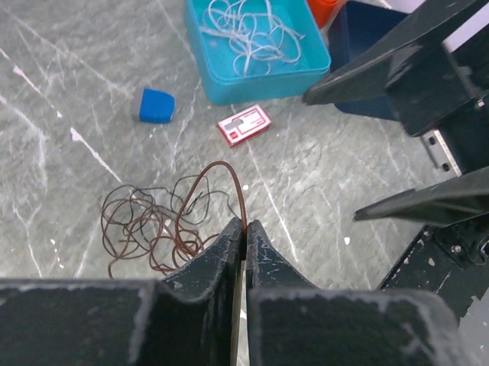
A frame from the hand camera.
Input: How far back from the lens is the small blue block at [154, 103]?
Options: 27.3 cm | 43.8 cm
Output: 43.8 cm
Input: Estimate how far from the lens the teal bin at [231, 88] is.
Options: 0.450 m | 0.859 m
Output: 0.450 m
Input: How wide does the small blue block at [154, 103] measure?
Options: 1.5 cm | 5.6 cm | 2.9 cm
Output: 5.6 cm
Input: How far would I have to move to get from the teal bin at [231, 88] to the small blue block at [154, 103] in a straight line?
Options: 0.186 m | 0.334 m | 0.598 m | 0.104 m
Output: 0.104 m
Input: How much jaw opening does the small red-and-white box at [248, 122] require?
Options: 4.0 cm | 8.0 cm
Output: 4.0 cm
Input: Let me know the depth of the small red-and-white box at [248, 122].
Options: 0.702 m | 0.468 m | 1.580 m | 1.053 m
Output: 0.468 m
